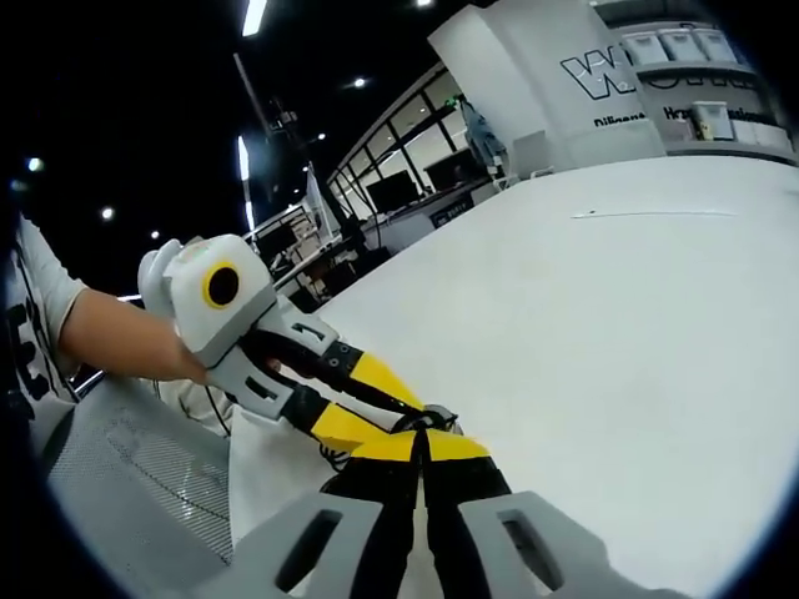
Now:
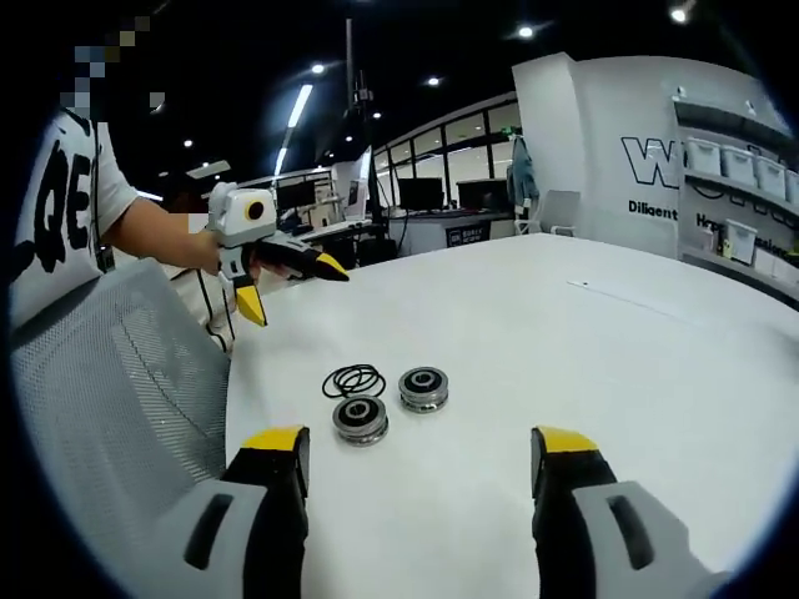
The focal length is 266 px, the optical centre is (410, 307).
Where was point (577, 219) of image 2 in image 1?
[551, 156]
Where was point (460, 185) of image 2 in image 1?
[427, 170]
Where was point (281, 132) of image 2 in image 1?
[239, 188]
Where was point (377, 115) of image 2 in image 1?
[322, 136]
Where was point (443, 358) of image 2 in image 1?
[446, 376]
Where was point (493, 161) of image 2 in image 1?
[450, 135]
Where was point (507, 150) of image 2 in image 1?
[458, 119]
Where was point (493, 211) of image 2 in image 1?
[468, 181]
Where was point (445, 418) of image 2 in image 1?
hidden
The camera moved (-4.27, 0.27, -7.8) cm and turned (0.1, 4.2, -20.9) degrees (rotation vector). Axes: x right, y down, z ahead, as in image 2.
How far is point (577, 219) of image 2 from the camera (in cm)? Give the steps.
Match in image 1: (551, 156)
Lens distortion: too large to triangulate
Depth ≈ 203.0 cm
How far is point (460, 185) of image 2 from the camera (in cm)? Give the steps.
Match in image 1: (427, 170)
Lens distortion: too large to triangulate
Depth ≈ 327.3 cm
